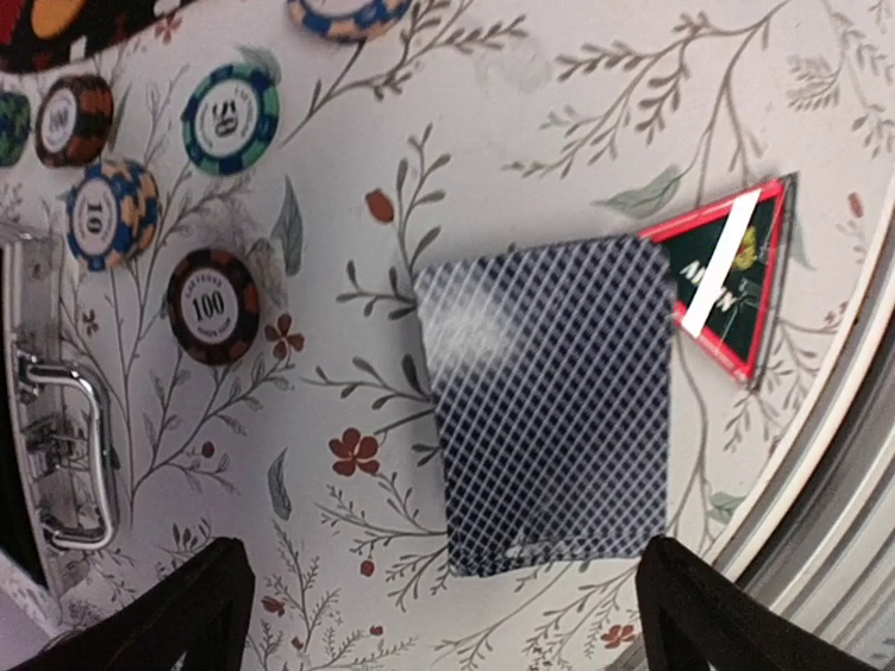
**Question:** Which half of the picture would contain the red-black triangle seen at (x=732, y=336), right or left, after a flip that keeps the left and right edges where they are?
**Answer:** right

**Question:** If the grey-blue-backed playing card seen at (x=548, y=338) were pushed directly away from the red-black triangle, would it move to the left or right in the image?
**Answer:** left

